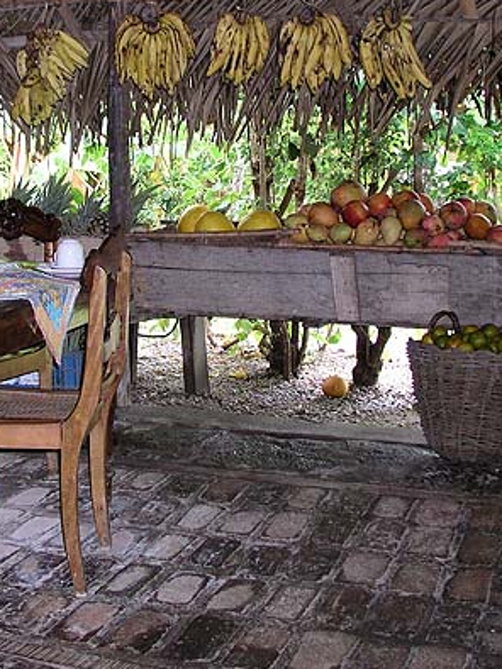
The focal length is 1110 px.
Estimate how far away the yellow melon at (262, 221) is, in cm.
542.6
